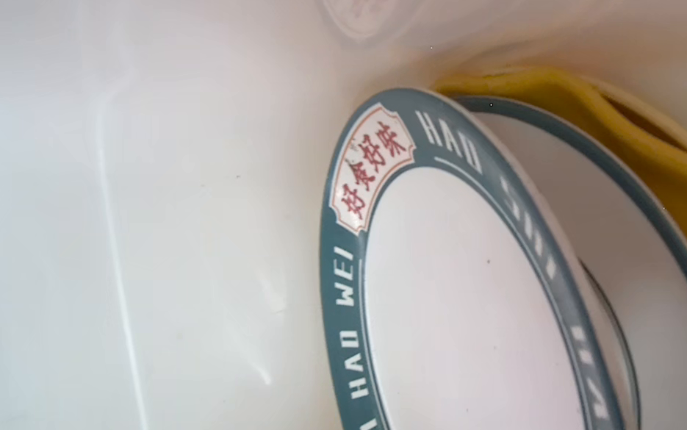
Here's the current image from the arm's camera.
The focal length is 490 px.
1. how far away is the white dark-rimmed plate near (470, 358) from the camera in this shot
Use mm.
156
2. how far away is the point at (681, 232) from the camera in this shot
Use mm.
107
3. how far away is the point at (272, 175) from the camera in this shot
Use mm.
228
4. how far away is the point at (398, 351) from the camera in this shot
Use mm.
194
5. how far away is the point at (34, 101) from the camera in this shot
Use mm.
183
